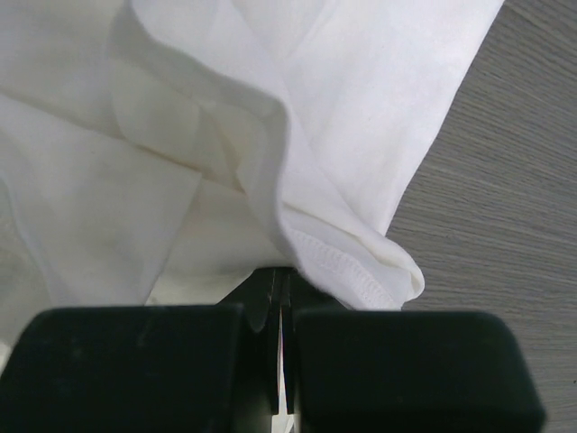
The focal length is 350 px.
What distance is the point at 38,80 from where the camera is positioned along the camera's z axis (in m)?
0.124

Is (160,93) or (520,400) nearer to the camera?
(520,400)

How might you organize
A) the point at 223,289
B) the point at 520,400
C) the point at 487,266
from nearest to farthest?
the point at 520,400
the point at 223,289
the point at 487,266

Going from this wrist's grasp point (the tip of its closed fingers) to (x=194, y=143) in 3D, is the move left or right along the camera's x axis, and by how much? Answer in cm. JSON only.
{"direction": "left", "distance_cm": 3.7}

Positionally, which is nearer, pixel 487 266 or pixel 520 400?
pixel 520 400

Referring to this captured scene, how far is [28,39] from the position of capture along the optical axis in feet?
0.386

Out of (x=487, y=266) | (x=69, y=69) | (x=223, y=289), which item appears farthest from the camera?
(x=487, y=266)

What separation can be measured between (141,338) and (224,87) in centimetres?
12.2

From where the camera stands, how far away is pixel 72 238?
0.140 m

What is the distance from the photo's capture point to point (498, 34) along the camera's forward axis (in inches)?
6.94

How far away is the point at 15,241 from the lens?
13.4 cm

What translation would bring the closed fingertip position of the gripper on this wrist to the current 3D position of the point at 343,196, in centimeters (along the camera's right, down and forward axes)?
(2.8, -2.7, 1.8)

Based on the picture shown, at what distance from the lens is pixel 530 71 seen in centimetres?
19.1

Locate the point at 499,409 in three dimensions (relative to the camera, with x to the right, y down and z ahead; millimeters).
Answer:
(18, 16, 30)

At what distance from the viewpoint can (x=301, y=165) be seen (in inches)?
6.00

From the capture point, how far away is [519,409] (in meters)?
0.030

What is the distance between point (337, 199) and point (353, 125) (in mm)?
36

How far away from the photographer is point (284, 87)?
14.6cm

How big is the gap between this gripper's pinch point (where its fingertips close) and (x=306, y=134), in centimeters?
5.5

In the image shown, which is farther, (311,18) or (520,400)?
(311,18)

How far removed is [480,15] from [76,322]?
206 millimetres

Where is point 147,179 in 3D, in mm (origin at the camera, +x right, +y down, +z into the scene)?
(-59, -15, 145)

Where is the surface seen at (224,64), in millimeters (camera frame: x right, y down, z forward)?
(-25, -58, 134)

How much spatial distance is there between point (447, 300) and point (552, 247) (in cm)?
9.2

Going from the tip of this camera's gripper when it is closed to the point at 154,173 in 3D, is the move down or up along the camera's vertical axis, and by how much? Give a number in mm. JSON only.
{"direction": "up", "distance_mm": 36}

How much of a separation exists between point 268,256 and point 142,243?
0.052 metres

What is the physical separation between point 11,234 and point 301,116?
0.124m
